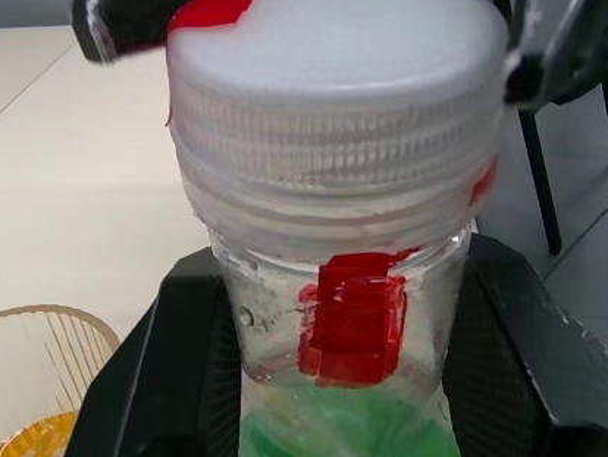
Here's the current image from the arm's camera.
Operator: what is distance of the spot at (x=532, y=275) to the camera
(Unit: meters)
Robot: It's roughly 0.072m from the lens.
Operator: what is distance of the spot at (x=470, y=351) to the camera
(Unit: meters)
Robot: It's roughly 0.073m from the lens.
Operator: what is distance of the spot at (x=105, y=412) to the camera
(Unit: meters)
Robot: It's roughly 0.061m from the lens.
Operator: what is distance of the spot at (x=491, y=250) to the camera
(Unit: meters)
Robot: It's roughly 0.075m from the lens.
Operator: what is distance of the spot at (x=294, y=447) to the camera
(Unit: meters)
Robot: It's roughly 0.094m from the lens.
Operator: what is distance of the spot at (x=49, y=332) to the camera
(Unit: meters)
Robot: It's roughly 0.191m from the lens.
